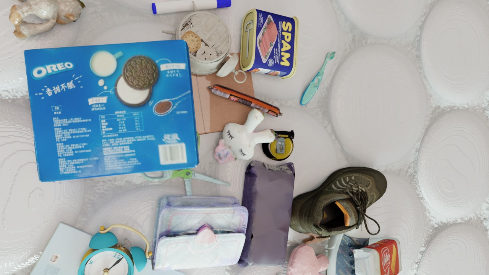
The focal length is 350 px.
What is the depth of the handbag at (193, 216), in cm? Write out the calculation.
Endpoints: (154, 230), (246, 230)
True span: about 16.2 cm
Span in the image = 246 - 154 = 92 px
Depth = focal length * true span / span in the image = 350 * 16.2 / 92 = 61.6 cm
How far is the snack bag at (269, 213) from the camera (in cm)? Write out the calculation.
Endpoints: (270, 164), (261, 265)
True span: about 19.2 cm
Span in the image = sqrt((270 - 261)^2 + (265 - 164)^2) = 101 px
Depth = focal length * true span / span in the image = 350 * 19.2 / 101 = 66.5 cm
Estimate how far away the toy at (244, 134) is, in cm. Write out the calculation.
Endpoints: (218, 162), (272, 130)
True span: about 11.6 cm
Span in the image = sqrt((272 - 218)^2 + (162 - 130)^2) = 63 px
Depth = focal length * true span / span in the image = 350 * 11.6 / 63 = 64.4 cm
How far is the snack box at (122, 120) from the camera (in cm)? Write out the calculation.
Endpoints: (31, 116), (193, 101)
True span: about 25.1 cm
Span in the image = sqrt((193 - 31)^2 + (116 - 101)^2) = 163 px
Depth = focal length * true span / span in the image = 350 * 25.1 / 163 = 53.9 cm
